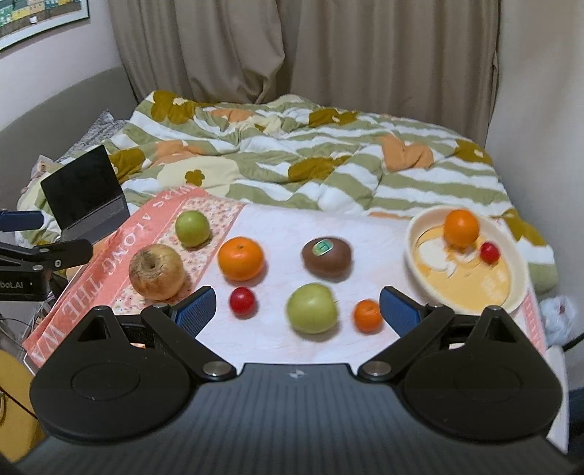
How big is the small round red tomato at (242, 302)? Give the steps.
Physical span ≈ 3.1 cm
Edge pixels: (235, 288), (248, 313)
Span in the image = √((248 - 235)² + (313 - 288)²) = 28 px
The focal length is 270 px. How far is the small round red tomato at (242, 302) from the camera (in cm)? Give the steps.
Distance from the camera = focal length · physical span / span in the image = 270 · 3.1 / 28 = 29.9 cm
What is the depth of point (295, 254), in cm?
36.7
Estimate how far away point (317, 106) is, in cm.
128.1
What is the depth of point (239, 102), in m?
1.379
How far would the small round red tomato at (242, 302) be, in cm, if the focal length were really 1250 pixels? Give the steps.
Distance from the camera = focal length · physical span / span in the image = 1250 · 3.1 / 28 = 138.4 cm
